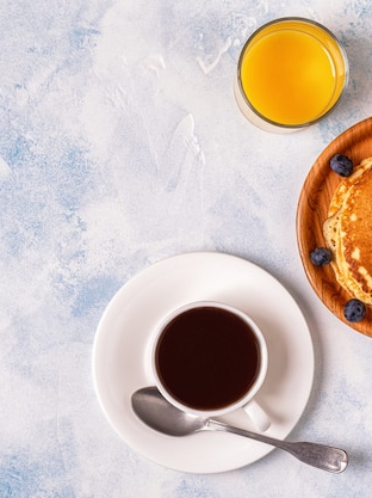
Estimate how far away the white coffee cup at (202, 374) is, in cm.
95.9
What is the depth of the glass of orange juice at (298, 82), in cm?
97.8
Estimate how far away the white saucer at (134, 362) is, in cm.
97.9
